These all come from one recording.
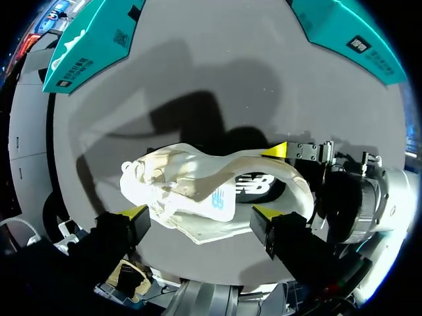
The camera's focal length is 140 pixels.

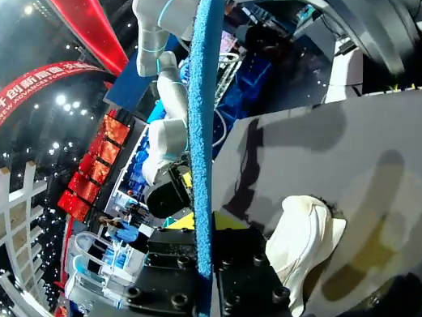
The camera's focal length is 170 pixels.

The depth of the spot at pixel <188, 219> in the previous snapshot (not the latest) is fifteen centimetres.
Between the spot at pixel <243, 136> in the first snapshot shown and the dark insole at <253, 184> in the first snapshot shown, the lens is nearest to the dark insole at <253, 184> in the first snapshot shown.
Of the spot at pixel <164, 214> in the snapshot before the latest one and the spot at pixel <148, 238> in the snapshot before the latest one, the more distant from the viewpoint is the spot at pixel <148, 238> in the snapshot before the latest one.
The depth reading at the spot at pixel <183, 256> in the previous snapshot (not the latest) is twenty-eight centimetres.
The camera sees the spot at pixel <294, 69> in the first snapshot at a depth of seventeen centimetres.
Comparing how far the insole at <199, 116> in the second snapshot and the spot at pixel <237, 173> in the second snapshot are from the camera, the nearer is the insole at <199, 116> in the second snapshot.
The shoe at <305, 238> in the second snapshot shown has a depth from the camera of nineteen centimetres.
